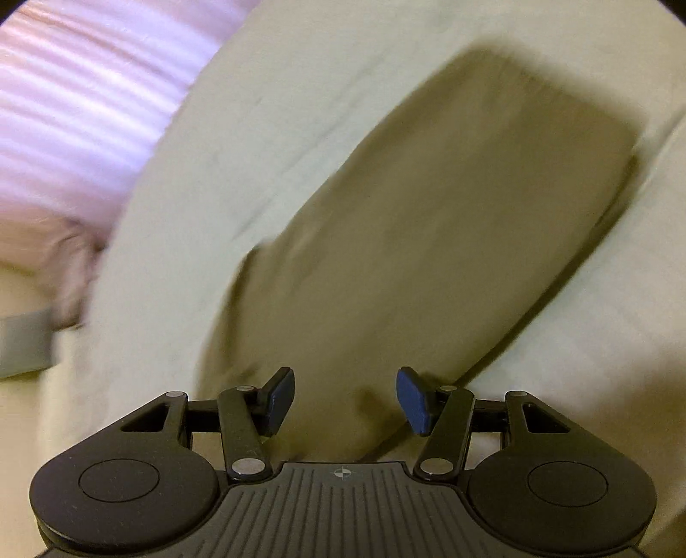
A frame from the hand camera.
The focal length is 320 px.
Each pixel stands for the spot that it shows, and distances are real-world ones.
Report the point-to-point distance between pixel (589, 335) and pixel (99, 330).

Measured in 3D, the distance from pixel (589, 335) to pixel (99, 330) is 128.0 cm.

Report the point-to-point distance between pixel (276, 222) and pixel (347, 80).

Measured in 3D, the distance from pixel (276, 222) to pixel (347, 80) is 22.9 cm.

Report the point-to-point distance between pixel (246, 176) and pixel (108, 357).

Measured in 3D, the distance from pixel (246, 176) to pixel (108, 357) is 72.1 cm.

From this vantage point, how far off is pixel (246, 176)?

Along the camera's viewing axis, pixel (246, 176) is 46.7 cm out.

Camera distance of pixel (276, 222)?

By my estimate, pixel (276, 222) is 38.4 cm from the camera.

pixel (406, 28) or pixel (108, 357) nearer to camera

Pixel (406, 28) and pixel (108, 357) differ in depth, and the closer of them is pixel (406, 28).

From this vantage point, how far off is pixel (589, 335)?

The camera's distance to pixel (589, 335) comes out to 15.1 cm.

